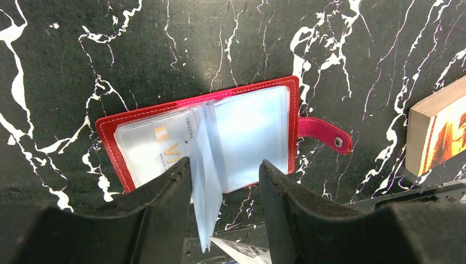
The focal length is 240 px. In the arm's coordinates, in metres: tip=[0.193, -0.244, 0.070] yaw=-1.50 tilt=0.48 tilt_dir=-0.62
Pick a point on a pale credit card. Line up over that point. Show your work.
Pale credit card: pixel (154, 139)
Where the gripper would land: (207, 130)
Offset right in the picture ~ -0.041 m
Offset up in the picture ~ 0.000 m
Picture right, in the arm's axes = (cos(yaw), sin(yaw)) = (cos(-1.50), sin(-1.50)) = (0.071, -0.997)
Picture up, in the arm's axes = (-sin(yaw), cos(yaw)) = (0.997, 0.071)
Move = offset right * picture right + offset up * picture up = -0.041 * (0.071, -0.997) + 0.000 * (0.997, 0.071) = (-0.003, 0.041) m
New position = tip + move = (0.193, -0.244) + (-0.003, 0.041) = (0.190, -0.203) m
Distance to move = sqrt((-0.003)**2 + 0.041**2) = 0.041 m
Lined up to begin with (within 0.02 m)? 0.041 >= 0.02, so no
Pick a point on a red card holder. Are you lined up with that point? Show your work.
Red card holder: pixel (305, 126)
Where the gripper would land: (207, 130)
Offset right in the picture ~ 0.094 m
Offset up in the picture ~ -0.014 m
Picture right, in the arm's axes = (cos(yaw), sin(yaw)) = (cos(-1.50), sin(-1.50)) = (0.071, -0.997)
Picture up, in the arm's axes = (-sin(yaw), cos(yaw)) = (0.997, 0.071)
Move = offset right * picture right + offset up * picture up = 0.094 * (0.071, -0.997) + (-0.014) * (0.997, 0.071) = (-0.007, -0.095) m
New position = tip + move = (0.193, -0.244) + (-0.007, -0.095) = (0.186, -0.339) m
Distance to move = sqrt((-0.007)**2 + (-0.095)**2) = 0.095 m
Lined up (within 0.02 m)? 0.095 >= 0.02, so no
